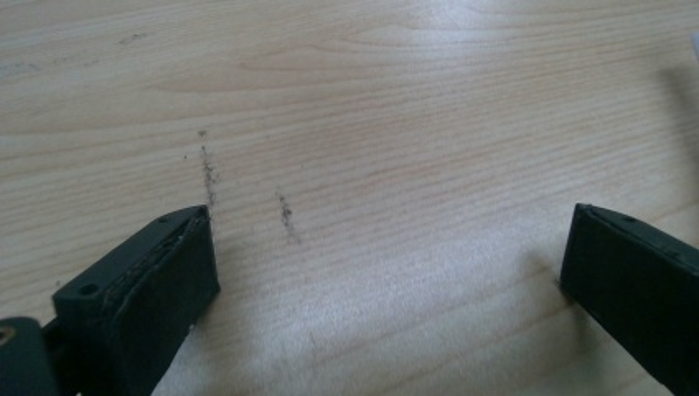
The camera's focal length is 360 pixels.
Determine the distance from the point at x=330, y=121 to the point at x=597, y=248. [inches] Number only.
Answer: 3.2
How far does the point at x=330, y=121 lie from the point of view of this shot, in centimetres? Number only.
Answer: 11.9
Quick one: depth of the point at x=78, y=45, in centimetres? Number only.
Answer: 13.6
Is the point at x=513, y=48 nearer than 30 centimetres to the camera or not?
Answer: Yes
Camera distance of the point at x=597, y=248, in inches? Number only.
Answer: 2.9
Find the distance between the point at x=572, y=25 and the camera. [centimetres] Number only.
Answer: 13.9
